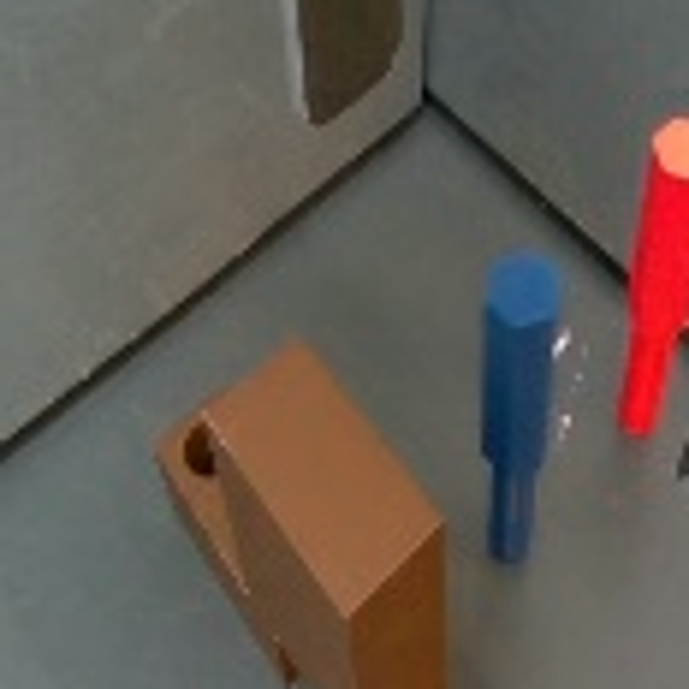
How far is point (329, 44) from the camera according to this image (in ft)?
0.544

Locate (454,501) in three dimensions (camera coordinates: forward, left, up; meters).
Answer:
(0.340, -0.041, -0.044)

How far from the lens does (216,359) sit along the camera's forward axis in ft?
1.262

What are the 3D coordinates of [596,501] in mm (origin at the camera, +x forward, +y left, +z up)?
(334, -93, -43)

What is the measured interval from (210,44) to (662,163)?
0.202 meters

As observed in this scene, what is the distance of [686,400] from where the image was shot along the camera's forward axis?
0.352 metres

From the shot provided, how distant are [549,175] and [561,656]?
16.9 centimetres

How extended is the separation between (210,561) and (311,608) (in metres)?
0.106

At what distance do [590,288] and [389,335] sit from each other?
0.087 m

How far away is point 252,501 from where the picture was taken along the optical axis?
0.776ft

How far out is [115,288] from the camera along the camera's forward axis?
38.2 cm

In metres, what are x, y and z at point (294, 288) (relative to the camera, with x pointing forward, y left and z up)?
(0.401, 0.020, 0.017)

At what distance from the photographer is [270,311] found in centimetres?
39.5

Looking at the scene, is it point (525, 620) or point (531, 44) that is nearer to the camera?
point (525, 620)

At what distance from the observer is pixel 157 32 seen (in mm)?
389

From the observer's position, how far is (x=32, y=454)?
369 mm

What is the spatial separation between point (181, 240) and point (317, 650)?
185 millimetres

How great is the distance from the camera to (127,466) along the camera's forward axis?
0.362 meters

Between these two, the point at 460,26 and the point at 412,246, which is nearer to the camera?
the point at 412,246

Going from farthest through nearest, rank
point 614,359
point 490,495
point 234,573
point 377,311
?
point 377,311 → point 614,359 → point 490,495 → point 234,573

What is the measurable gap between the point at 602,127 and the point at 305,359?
196 millimetres

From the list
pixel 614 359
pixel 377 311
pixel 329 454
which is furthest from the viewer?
pixel 377 311

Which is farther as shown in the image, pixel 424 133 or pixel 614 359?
pixel 424 133
